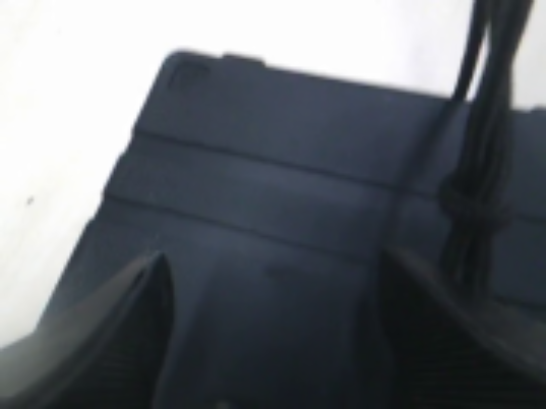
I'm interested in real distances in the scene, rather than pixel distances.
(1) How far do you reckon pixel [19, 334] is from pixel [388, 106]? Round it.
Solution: 25 cm.
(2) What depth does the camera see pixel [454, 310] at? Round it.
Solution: 8 cm.
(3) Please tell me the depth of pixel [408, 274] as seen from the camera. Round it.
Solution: 10 cm.
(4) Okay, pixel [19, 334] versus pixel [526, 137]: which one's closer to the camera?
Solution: Pixel [526, 137].
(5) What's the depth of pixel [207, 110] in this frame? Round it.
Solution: 22 cm.
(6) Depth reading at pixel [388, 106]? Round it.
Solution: 21 cm.
